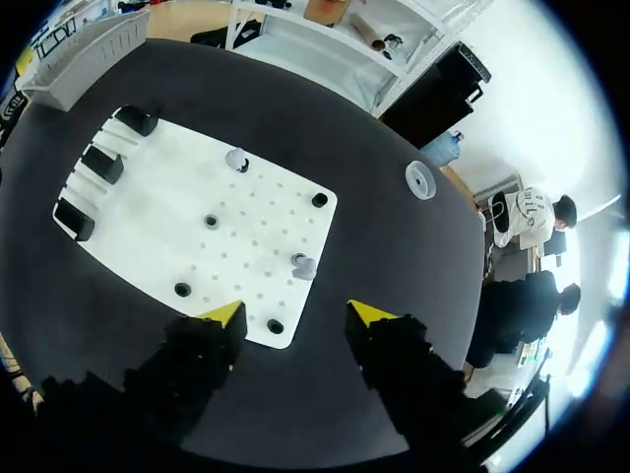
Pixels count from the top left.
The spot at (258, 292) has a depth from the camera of 6.5 in.
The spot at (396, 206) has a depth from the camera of 9.8 in.
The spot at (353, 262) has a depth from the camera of 8.2 in.
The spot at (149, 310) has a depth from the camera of 5.2 in.
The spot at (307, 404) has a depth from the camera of 6.2 in.
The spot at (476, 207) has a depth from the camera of 67.2 in.
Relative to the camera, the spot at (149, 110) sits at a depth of 6.6 in.
